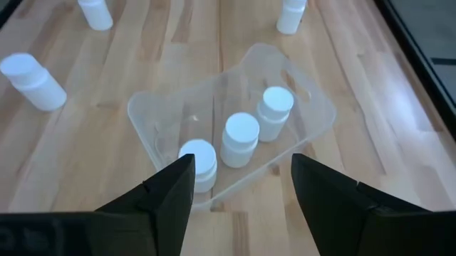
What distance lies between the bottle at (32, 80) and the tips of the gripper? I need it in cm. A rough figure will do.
Approximately 31 centimetres.
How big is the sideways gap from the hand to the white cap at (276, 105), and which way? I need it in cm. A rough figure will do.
Right by 5 centimetres.
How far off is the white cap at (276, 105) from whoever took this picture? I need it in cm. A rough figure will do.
Approximately 27 centimetres.
